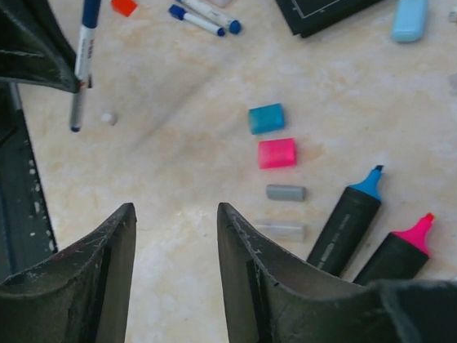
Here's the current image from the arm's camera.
Is the target, the blue pen @ <90, 22>, left or right of where the fingers are?
Answer:
left
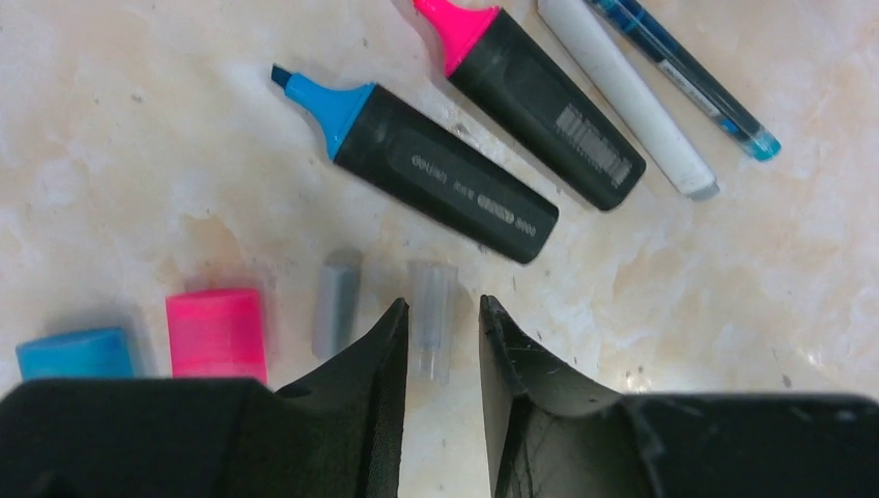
Is the target, the white pen @ <612, 82>, left or right of where the fingers are?
Answer:
right
